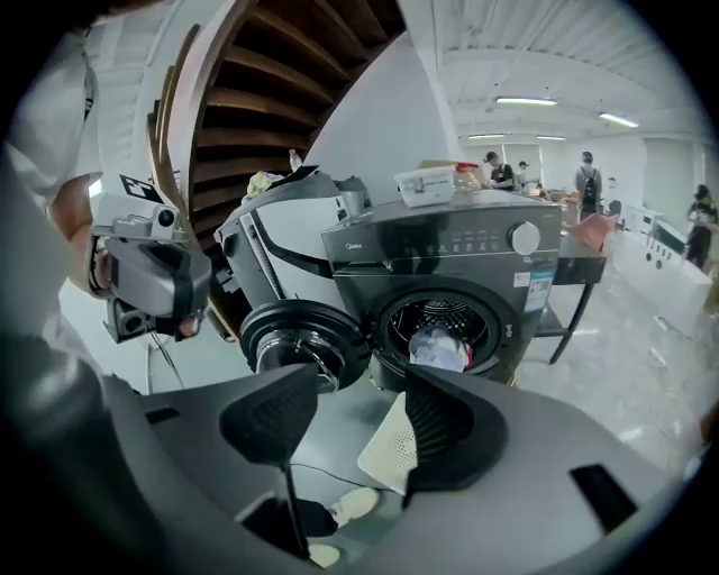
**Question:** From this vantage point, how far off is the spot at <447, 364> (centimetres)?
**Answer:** About 50.6 centimetres from the camera.

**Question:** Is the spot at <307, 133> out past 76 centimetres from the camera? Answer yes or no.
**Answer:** Yes

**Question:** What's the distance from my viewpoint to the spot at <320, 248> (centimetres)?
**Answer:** The camera is 69.3 centimetres from the spot at <320, 248>.

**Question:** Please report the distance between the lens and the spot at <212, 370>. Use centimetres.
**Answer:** Depth: 126.4 centimetres.

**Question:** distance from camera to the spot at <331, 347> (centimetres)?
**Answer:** I'd say 51.1 centimetres.

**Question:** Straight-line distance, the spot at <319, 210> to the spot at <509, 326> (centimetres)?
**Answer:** My estimate is 76.8 centimetres.

